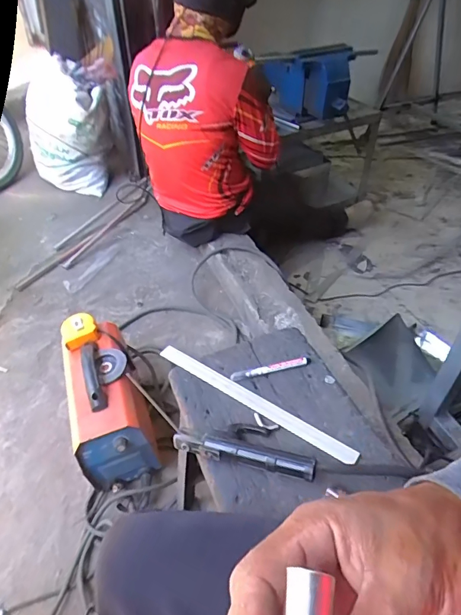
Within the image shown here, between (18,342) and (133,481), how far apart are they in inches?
24.44

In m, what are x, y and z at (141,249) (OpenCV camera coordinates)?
(-0.329, -0.214, 1.584)

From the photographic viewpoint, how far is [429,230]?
2.149 meters

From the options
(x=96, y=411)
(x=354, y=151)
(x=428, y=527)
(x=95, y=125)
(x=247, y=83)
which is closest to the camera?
(x=428, y=527)

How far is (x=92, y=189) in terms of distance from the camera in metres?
1.806

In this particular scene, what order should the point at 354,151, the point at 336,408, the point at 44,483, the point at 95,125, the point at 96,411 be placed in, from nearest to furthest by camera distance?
the point at 336,408
the point at 96,411
the point at 44,483
the point at 95,125
the point at 354,151

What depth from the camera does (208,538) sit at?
0.418 m

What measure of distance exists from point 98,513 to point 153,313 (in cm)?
62.5

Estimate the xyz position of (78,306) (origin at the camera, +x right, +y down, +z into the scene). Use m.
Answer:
(-0.502, -0.005, 1.411)

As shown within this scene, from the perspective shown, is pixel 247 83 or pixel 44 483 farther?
pixel 247 83

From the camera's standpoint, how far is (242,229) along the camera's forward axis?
4.719ft

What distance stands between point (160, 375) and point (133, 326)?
0.816ft

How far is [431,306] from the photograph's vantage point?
1741 millimetres

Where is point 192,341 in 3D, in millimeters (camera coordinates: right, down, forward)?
(-117, 104, 1309)

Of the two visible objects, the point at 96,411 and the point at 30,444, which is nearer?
the point at 96,411

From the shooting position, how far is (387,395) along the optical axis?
4.388 feet

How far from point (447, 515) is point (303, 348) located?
21.15 inches

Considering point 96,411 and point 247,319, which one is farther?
point 247,319

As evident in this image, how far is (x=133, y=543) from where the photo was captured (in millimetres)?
425

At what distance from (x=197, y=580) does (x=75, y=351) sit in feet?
2.201

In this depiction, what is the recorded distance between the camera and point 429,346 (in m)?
1.609

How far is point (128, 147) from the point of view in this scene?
194.9cm

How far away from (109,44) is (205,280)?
92.1 cm
